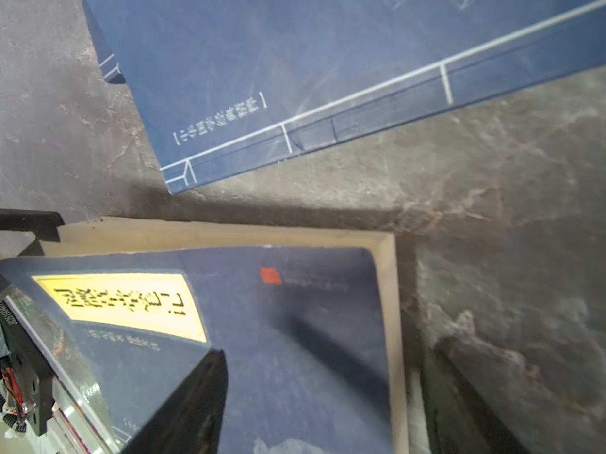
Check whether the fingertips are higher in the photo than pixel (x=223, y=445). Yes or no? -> Yes
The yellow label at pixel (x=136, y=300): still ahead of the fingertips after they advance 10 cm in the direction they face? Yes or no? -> No
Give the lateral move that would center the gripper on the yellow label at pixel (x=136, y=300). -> Left by 3.1 in
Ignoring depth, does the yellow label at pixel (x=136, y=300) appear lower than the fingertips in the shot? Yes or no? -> No
